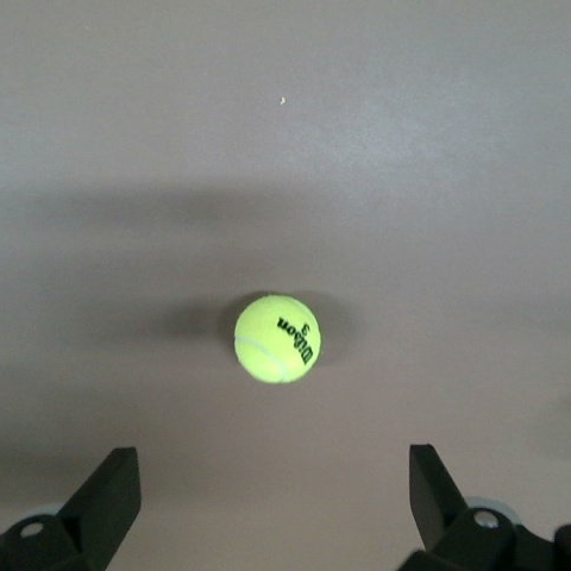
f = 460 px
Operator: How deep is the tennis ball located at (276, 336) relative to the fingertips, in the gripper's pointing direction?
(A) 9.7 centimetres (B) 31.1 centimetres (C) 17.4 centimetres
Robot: C
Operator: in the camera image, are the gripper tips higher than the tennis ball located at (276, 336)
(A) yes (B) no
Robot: B
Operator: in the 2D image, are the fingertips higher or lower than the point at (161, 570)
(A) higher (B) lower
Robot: A
